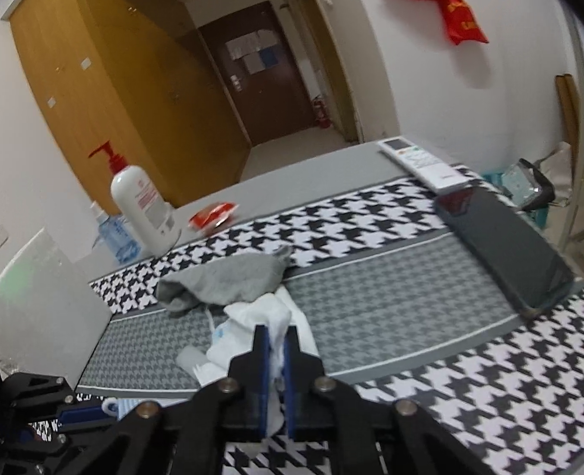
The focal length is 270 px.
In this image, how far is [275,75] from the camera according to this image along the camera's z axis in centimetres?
317.1

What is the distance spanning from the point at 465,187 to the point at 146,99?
172.6cm

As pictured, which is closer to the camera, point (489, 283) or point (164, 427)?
point (164, 427)

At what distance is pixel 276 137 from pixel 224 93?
101.7 centimetres

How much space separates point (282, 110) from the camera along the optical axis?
11.394 ft

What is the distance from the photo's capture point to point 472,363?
0.423 feet

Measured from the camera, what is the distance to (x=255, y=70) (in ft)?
10.187

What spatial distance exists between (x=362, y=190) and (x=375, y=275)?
0.152 m

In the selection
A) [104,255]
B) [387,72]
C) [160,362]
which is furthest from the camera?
[387,72]

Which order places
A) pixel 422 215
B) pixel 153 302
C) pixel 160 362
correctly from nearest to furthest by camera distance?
pixel 160 362
pixel 422 215
pixel 153 302

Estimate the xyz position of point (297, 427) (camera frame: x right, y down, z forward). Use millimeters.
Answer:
(2, 53, 60)

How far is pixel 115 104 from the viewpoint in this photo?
1.064 meters

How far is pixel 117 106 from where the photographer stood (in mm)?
1071

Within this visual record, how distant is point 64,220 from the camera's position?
44.14 inches

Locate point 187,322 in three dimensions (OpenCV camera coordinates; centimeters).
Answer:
(-10.6, 8.6, 24.6)

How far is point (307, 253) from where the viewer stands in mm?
271

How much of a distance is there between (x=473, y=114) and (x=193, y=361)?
1551 mm

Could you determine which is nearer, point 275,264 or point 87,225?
point 275,264

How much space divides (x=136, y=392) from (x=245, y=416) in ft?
0.677

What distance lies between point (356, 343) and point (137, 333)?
243 millimetres

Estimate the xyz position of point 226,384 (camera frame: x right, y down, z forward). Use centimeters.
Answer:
(-2.0, 4.6, 7.2)

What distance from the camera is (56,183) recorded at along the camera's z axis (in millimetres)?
1090

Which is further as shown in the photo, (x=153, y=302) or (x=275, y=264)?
(x=153, y=302)
